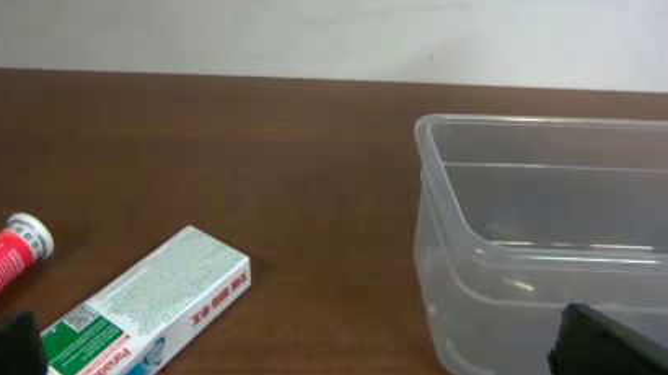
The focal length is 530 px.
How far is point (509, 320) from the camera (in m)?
0.249
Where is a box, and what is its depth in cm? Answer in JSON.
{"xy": [119, 336], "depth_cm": 26.8}
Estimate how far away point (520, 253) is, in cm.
23.0
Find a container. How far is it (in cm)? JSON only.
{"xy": [623, 216], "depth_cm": 36.4}
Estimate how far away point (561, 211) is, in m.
0.363
